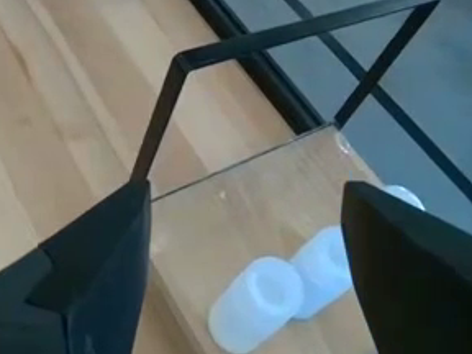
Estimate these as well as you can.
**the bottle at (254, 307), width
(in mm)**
32 mm

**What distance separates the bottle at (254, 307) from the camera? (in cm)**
25.9 cm

